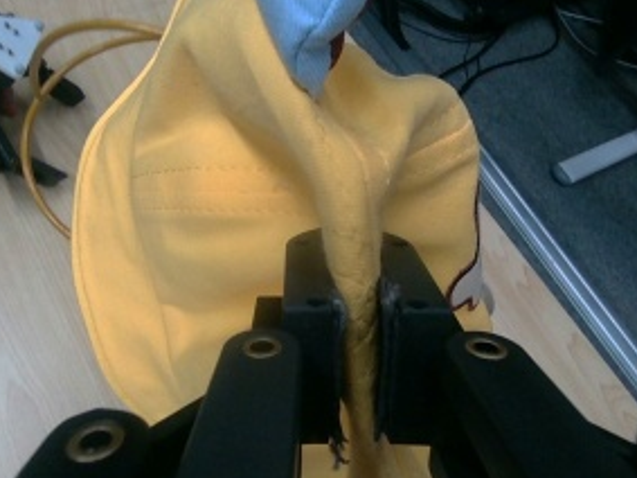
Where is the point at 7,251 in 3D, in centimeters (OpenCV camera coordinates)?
(-26.5, 1.1, 40.2)

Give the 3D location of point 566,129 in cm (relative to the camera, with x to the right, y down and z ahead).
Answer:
(76.2, -33.7, 155.0)

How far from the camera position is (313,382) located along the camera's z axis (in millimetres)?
81

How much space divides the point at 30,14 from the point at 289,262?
58.0 cm

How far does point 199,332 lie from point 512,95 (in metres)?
1.627

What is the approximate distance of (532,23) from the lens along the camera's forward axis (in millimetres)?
1759

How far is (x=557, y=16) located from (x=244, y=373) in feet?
6.902

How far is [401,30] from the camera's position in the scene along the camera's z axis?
159.4 cm

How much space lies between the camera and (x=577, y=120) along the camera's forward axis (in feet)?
5.184

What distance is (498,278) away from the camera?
503mm

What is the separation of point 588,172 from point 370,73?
152.9 centimetres

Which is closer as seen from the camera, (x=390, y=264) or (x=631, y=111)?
(x=390, y=264)

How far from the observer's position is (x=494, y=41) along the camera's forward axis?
1.668m

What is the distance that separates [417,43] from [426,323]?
1.660 m

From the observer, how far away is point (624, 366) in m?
1.209

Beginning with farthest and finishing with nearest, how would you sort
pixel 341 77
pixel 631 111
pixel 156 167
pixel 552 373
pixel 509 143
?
1. pixel 631 111
2. pixel 509 143
3. pixel 552 373
4. pixel 156 167
5. pixel 341 77

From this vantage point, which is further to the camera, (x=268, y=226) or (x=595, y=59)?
(x=595, y=59)

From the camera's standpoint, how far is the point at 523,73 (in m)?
1.629

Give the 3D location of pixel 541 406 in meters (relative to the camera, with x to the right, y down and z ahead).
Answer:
(0.028, 0.021, 0.061)

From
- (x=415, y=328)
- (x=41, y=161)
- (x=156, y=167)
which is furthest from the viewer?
(x=41, y=161)

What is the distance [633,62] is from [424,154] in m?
2.013

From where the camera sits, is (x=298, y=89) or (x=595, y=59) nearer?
(x=298, y=89)

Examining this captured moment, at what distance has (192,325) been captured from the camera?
14.9cm
